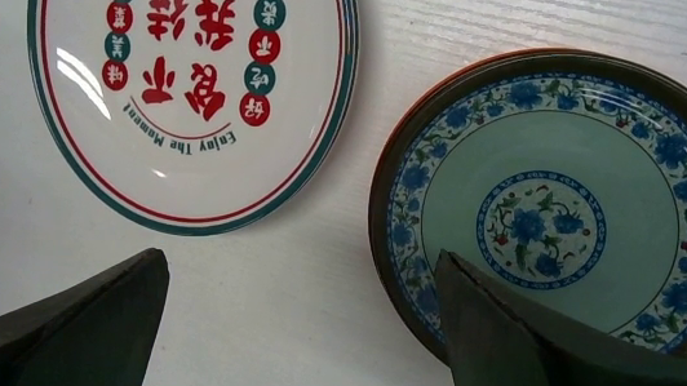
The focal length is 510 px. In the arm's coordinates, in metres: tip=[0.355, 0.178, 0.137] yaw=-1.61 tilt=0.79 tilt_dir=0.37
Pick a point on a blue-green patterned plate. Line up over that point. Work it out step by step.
Blue-green patterned plate: pixel (559, 212)
Spot straight below the gripper: (386, 209)
Error right in the image ≈ 0.075 m
Error up in the image ≈ 0.003 m
Image right, in the arm's axes = (cos(yaw), sin(yaw)) = (cos(-1.61), sin(-1.61)) = (-0.039, -0.999)
Image up, in the arm's axes = (-sin(yaw), cos(yaw)) = (0.999, -0.039)
Move = error right × image right + error up × image up = 0.075 × (-0.039, -0.999) + 0.003 × (0.999, -0.039) = (0.000, -0.075) m
Goal = tip + move = (0.355, 0.178) + (0.000, -0.075) = (0.355, 0.103) m
Length of the move = √(0.000² + (-0.075)²) = 0.075 m
Already lined up (within 0.02 m)? 0.075 ≥ 0.02, so no
